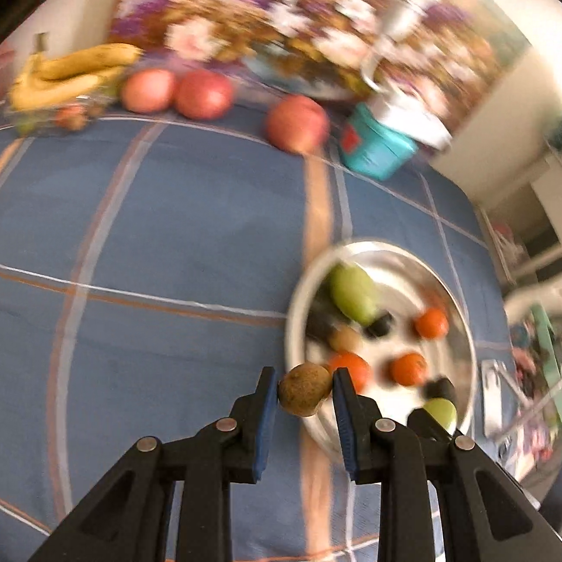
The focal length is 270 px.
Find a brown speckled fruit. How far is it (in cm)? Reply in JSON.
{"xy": [308, 383], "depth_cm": 11.2}
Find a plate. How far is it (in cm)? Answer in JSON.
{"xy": [409, 287], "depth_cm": 28.0}
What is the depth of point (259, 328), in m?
0.20
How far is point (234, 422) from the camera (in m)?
0.08
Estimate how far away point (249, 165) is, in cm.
25.2
